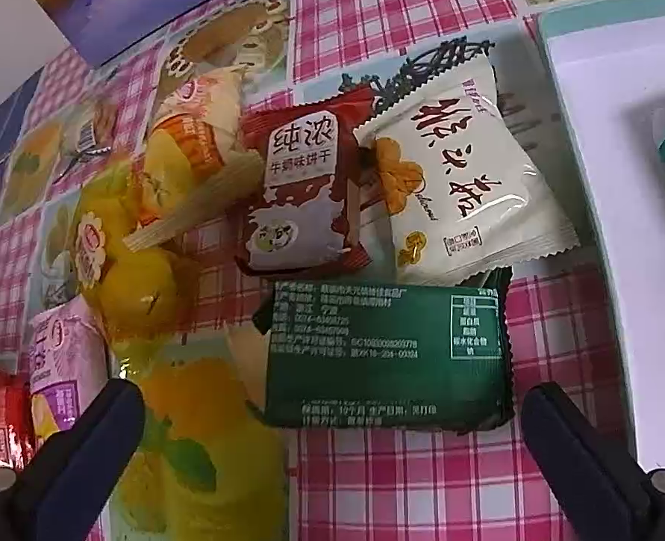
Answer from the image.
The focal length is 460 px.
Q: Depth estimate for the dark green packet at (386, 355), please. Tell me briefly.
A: That's 12 cm.
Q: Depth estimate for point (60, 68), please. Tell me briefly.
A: That's 43 cm.
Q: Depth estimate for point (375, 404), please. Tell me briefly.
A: That's 12 cm.
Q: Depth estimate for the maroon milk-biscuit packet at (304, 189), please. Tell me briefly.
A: That's 17 cm.
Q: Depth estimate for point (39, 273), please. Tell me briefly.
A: That's 30 cm.
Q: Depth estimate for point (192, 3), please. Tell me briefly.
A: That's 32 cm.
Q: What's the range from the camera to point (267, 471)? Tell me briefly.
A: Looks like 17 cm.
